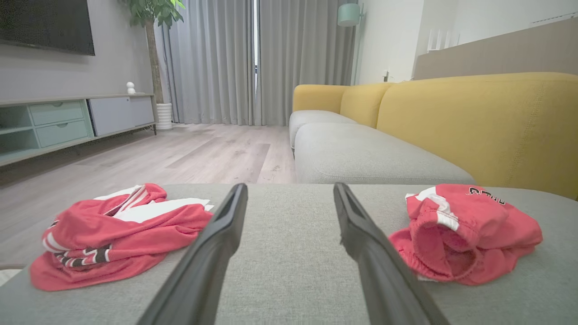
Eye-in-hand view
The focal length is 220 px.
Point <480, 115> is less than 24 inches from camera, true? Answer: no
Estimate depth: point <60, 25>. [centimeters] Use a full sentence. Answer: Looking through the camera, point <60, 25> is about 170.1 centimeters away.
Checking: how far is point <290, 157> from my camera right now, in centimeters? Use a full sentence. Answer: Point <290, 157> has a depth from the camera of 203.0 centimeters.
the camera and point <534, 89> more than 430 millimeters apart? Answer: yes
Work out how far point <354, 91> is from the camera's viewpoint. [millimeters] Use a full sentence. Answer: The range from the camera to point <354, 91> is 2293 millimeters.
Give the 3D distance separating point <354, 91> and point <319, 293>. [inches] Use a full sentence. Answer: Point <354, 91> and point <319, 293> are 93.3 inches apart.
